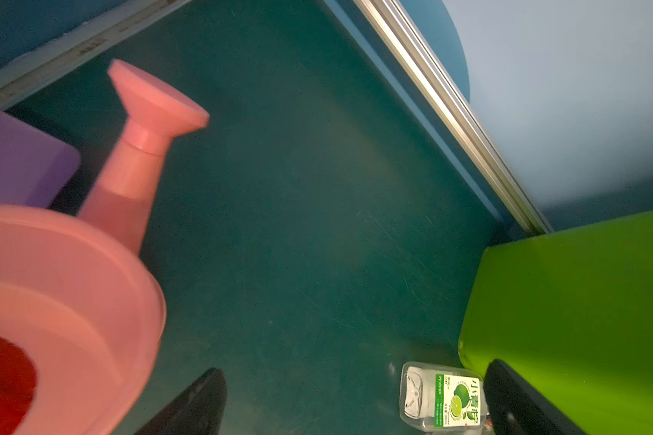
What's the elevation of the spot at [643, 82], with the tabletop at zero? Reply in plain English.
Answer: Its height is 23.6 cm.
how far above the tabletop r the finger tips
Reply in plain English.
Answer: The drop is 17.3 cm.
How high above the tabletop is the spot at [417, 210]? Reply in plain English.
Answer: It's 0.0 cm up.
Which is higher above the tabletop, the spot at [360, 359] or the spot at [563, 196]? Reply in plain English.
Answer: The spot at [563, 196] is higher.
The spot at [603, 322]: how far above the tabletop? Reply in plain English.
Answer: It's 16.9 cm up.
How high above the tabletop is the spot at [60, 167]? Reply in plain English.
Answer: It's 1.9 cm up.
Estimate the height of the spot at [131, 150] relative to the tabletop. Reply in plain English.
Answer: It's 9.9 cm up.
